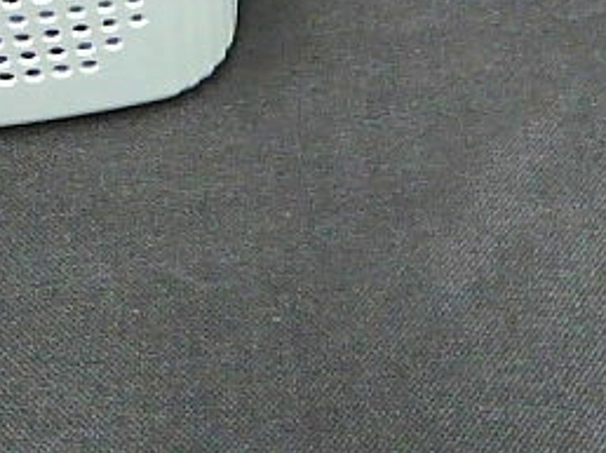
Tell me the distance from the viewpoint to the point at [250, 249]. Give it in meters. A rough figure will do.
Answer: 0.40
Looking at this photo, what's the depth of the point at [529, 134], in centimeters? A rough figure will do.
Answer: 43
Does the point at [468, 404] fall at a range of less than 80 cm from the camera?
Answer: yes
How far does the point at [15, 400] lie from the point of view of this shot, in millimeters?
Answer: 380
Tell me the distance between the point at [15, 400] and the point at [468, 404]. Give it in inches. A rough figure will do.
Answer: 6
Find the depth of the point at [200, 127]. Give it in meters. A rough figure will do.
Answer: 0.43
